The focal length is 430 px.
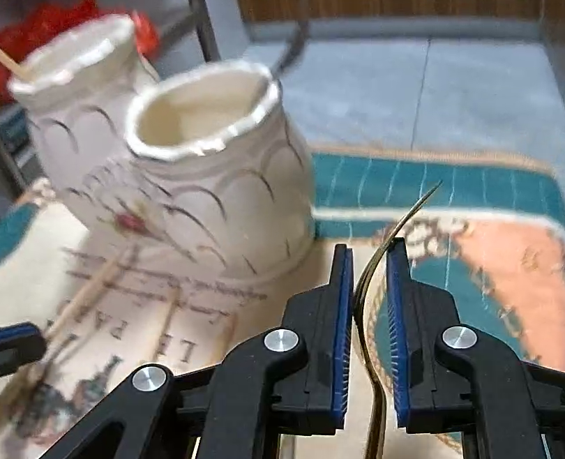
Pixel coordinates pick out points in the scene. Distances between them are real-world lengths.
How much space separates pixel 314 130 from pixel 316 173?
938mm

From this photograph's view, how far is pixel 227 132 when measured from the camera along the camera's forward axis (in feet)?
0.572

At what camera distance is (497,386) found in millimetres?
64

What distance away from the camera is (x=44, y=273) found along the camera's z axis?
0.286 metres

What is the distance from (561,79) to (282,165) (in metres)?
1.206

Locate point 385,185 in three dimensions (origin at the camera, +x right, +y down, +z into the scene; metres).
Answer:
(0.064, -0.027, 0.263)

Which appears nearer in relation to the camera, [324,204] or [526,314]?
[526,314]

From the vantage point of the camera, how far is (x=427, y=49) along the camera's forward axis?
1.367 meters

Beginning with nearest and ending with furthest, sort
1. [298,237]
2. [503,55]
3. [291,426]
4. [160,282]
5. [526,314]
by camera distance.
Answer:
[291,426], [526,314], [298,237], [160,282], [503,55]

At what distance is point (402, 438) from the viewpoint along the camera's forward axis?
0.538 feet

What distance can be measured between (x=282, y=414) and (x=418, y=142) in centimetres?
107.3

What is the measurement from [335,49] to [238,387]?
5.265 feet

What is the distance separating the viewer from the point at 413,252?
9.00 inches

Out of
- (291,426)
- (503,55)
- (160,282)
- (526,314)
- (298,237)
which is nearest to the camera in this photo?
(291,426)

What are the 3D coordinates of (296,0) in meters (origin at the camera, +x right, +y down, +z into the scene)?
(0.028, -0.868, 1.481)

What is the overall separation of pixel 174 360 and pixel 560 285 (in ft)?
0.675

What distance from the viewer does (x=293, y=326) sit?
0.093 meters

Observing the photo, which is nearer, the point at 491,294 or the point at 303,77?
the point at 491,294

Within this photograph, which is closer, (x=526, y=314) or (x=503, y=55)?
(x=526, y=314)

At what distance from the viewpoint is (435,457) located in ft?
0.504

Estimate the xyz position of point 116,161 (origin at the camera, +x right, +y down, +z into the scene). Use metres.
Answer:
(-0.087, -0.031, 0.210)

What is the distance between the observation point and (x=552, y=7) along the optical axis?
101.4 cm

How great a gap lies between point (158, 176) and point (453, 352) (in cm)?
15.1
